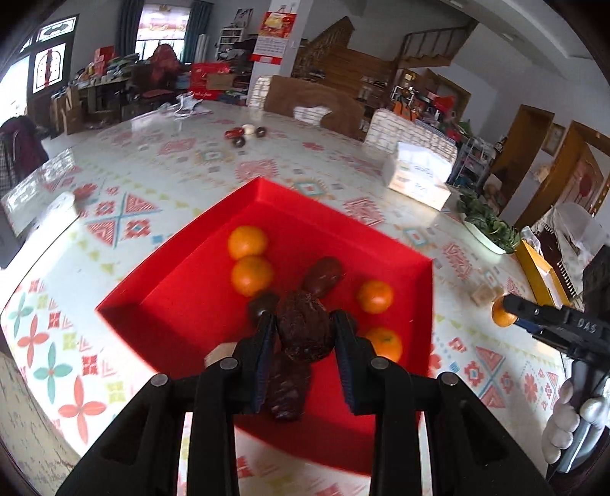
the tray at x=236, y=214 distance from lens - 26.3 centimetres
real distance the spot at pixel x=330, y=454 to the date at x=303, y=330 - 10.6 centimetres
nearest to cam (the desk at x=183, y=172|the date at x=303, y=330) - The date
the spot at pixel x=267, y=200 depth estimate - 28.9 centimetres
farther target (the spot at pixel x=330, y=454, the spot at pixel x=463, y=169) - The spot at pixel x=463, y=169
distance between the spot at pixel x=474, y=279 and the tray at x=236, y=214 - 37.7 centimetres
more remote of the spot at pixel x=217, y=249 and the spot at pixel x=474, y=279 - The spot at pixel x=474, y=279
